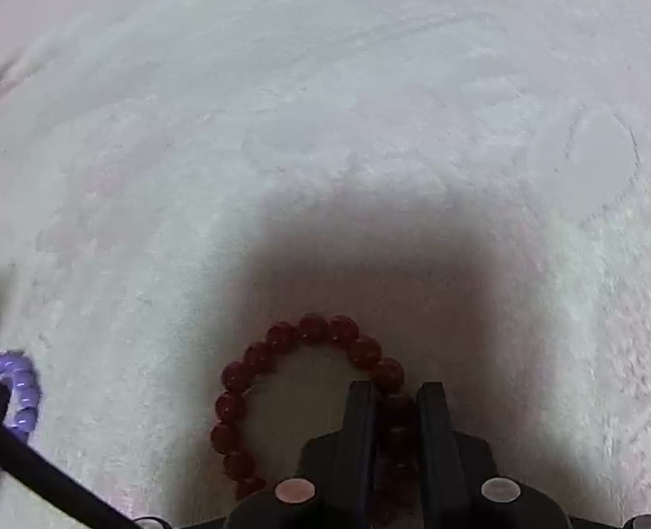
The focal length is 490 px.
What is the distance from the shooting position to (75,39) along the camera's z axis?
46.5 cm

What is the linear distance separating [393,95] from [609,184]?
98 millimetres

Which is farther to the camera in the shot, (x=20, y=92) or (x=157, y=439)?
(x=20, y=92)

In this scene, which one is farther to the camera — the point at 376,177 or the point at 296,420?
the point at 376,177

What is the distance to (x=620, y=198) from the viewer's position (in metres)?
0.141

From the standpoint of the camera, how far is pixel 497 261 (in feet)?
0.473

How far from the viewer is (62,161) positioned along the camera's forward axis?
28.2 centimetres

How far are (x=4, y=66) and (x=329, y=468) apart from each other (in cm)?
67.2

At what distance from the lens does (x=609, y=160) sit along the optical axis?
0.150 m

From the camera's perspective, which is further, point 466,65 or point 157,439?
point 466,65

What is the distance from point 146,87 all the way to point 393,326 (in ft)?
0.792

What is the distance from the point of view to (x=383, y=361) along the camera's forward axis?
137mm

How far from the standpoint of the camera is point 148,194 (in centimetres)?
22.1

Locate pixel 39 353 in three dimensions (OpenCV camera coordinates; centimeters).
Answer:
(-13.1, 4.0, 19.4)

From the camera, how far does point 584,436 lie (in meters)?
0.109

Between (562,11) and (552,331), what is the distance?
175 millimetres

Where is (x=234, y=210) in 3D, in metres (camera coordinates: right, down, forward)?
(-0.036, -0.021, 0.192)

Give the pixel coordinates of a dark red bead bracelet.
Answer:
(302, 400)
